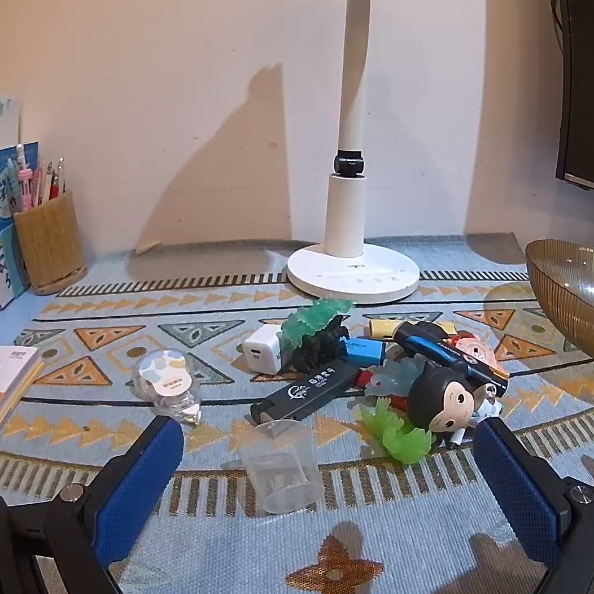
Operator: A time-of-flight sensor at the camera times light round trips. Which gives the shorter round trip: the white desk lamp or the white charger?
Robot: the white charger
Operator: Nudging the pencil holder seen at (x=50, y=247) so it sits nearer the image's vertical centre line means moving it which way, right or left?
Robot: right
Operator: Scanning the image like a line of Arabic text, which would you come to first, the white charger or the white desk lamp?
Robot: the white desk lamp
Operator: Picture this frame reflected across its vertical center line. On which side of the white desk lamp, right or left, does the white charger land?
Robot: right
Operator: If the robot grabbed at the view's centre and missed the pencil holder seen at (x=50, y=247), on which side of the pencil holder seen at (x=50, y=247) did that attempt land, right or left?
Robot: right
